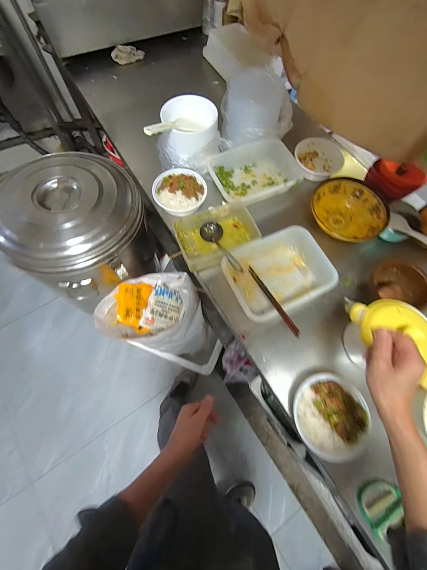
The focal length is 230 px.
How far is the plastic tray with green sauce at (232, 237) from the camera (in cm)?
69.6
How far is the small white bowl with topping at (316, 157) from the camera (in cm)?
84.3
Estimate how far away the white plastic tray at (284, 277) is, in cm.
65.8
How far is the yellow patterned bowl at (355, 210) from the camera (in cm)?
73.1
